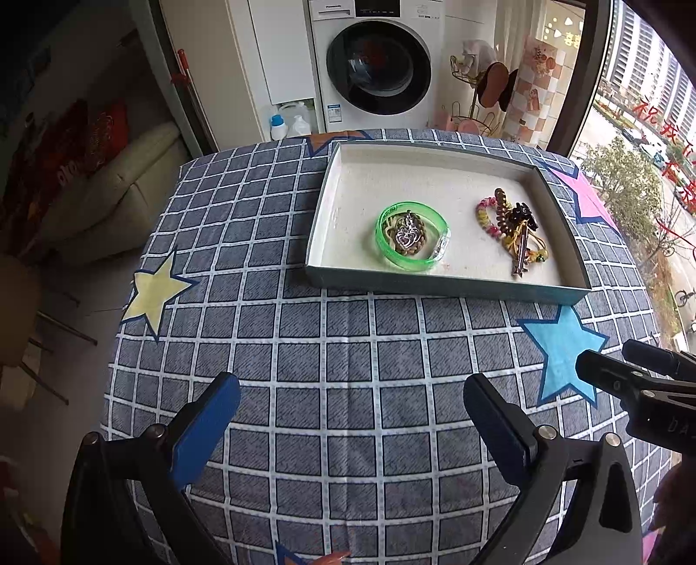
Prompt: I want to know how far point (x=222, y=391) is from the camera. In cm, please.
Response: 9.6 cm

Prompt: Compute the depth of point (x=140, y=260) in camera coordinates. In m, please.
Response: 0.288 m

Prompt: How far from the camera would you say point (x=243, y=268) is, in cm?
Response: 26.8 cm

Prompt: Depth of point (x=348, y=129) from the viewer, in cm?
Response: 124.5 cm

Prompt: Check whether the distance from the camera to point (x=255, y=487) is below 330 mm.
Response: yes

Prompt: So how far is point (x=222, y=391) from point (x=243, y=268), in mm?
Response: 195 mm

